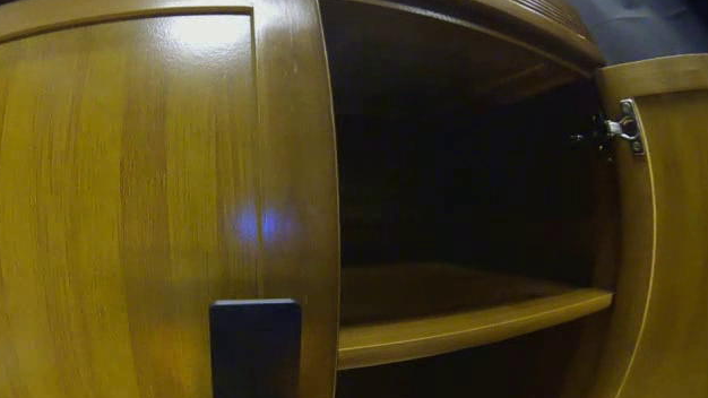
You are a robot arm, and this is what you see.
Prompt: Range to the point at (x=234, y=193)?
Response: About 0.13 meters from the camera.

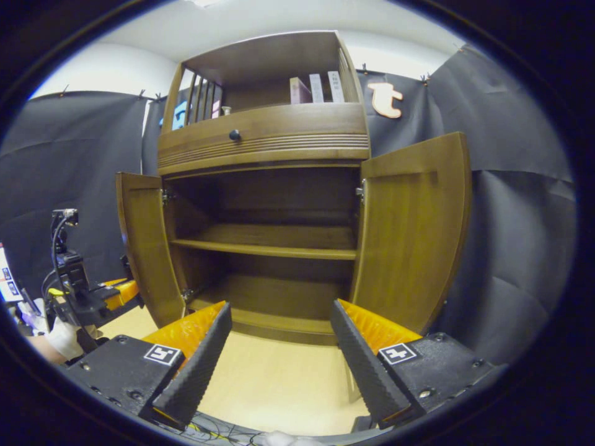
Prompt: Range to the point at (x=370, y=246)?
Response: About 0.35 meters from the camera.

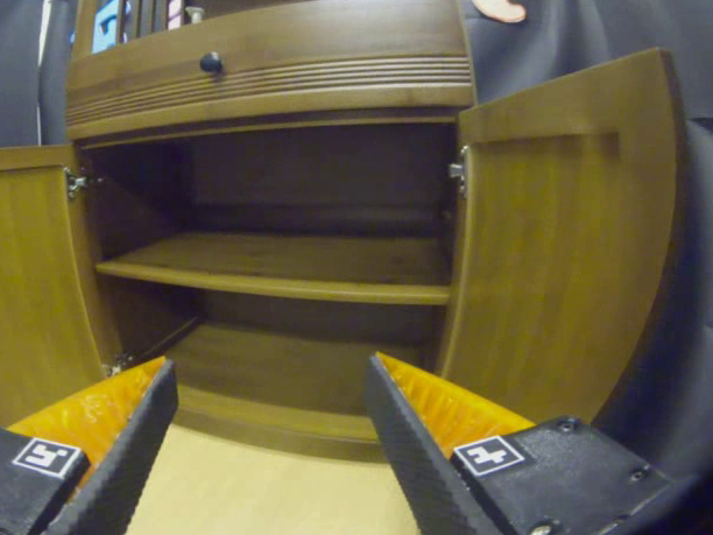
Prompt: Range to the point at (x=44, y=433)?
Response: About 0.07 meters from the camera.

